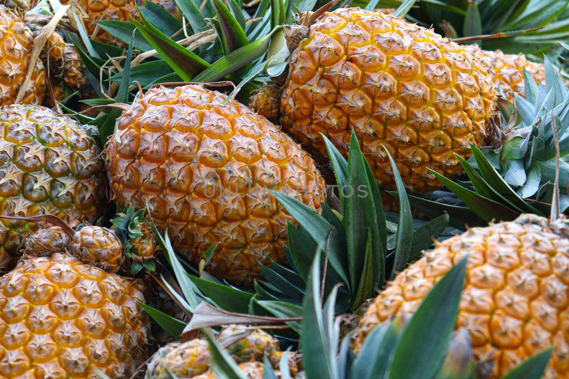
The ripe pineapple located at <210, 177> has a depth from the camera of 18 inches.
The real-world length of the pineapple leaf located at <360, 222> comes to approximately 4 inches.
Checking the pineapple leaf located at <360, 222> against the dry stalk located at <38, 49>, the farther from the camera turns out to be the dry stalk.
